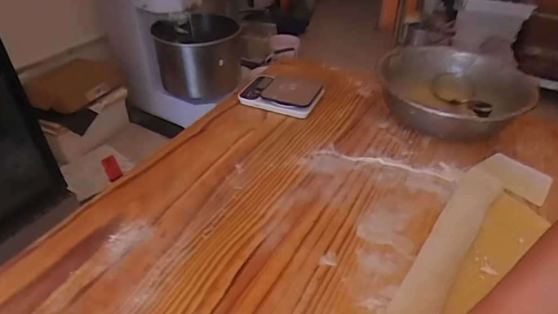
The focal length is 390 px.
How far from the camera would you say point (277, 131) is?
77.8 centimetres

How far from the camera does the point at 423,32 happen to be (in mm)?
1301

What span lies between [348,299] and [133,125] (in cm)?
130.1

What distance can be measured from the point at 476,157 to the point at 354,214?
0.860 ft

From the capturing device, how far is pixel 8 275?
55.6cm

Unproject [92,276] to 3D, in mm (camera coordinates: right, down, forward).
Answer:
(-270, 174, 564)

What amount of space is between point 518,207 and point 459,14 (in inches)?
41.09

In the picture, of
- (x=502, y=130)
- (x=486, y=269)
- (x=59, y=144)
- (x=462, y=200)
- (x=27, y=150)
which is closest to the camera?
(x=486, y=269)

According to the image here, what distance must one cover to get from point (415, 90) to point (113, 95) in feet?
3.793

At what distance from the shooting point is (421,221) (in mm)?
612

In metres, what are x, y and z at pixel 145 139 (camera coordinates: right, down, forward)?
(-0.551, -0.073, 1.605)

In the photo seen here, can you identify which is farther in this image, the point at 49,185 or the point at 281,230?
the point at 49,185

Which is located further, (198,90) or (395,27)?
(395,27)

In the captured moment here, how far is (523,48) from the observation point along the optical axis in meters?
1.398

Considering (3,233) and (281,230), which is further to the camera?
(3,233)

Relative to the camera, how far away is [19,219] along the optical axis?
123.5 centimetres

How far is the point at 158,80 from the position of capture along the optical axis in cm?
149.5

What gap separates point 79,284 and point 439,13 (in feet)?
4.936

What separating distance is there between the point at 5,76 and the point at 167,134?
687 millimetres

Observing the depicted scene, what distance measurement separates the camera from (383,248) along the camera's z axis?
0.587 metres

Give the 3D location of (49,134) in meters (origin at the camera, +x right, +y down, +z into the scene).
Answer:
(-0.863, -0.083, 1.467)

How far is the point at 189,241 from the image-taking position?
0.613m

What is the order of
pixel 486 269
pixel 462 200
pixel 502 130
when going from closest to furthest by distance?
1. pixel 486 269
2. pixel 462 200
3. pixel 502 130
